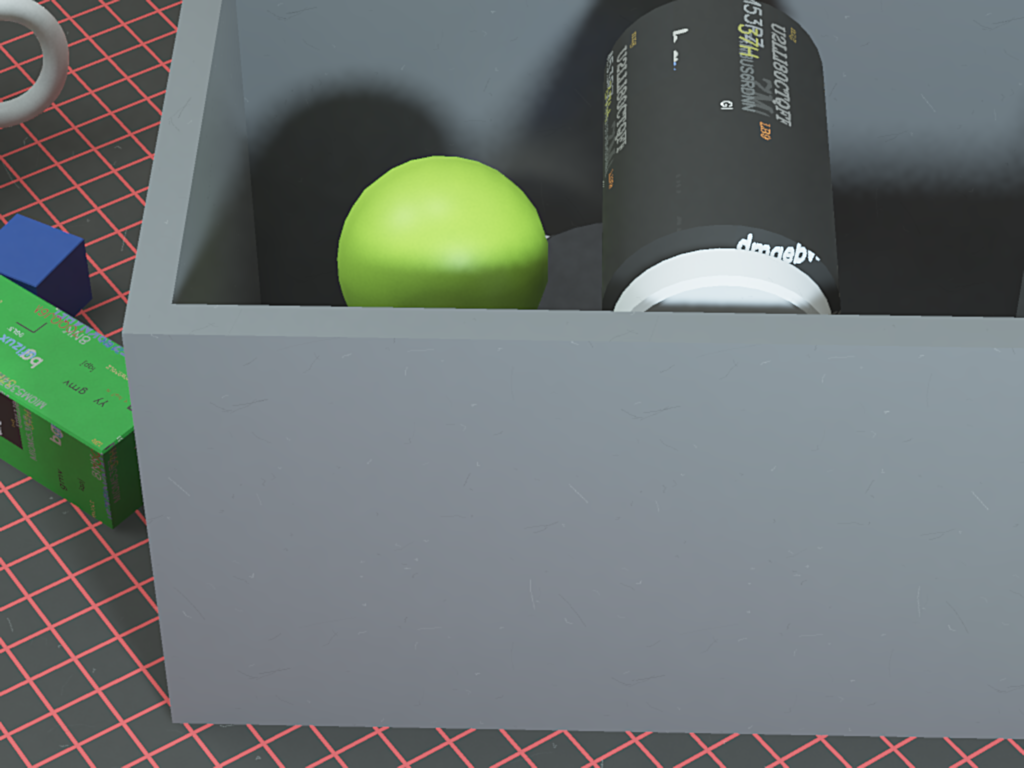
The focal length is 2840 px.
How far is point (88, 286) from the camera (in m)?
1.051
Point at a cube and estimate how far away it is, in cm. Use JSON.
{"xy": [46, 263], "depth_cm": 102.6}
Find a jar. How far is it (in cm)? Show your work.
Location: (717, 165)
Opposite edges: (603, 157), (829, 157)
Apparent size = 829 - 603 = 226 px
Actual size: about 6.9 cm
Depth = focal length * actual size / apparent size = 2840 * 6.9 / 226 = 86.7 cm
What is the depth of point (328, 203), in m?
1.004
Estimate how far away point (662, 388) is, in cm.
80.3
